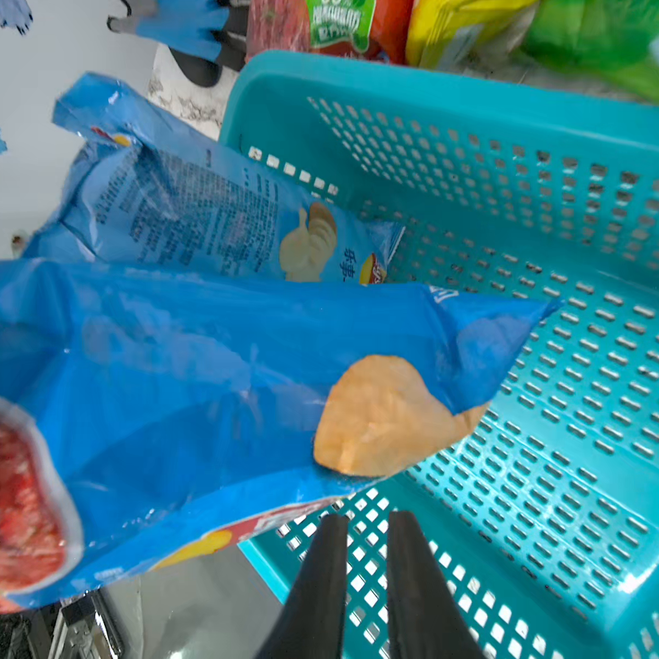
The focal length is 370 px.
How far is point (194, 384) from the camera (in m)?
0.104
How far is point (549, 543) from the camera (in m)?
0.227
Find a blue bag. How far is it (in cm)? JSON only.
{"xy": [169, 202], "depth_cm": 16.4}
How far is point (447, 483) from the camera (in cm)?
26.2
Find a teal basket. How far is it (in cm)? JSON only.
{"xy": [652, 509], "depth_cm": 20.0}
